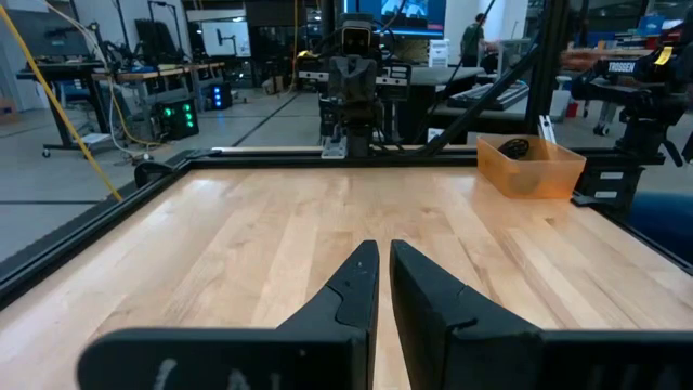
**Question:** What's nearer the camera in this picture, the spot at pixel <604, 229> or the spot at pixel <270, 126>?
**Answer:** the spot at pixel <604, 229>

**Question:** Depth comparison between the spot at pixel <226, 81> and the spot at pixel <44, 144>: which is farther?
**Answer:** the spot at pixel <226, 81>

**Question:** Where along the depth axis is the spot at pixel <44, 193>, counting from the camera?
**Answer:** 9.3 feet

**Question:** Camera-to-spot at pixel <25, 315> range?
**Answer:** 1.1 feet

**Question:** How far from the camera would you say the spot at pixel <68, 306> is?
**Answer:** 1.1 feet

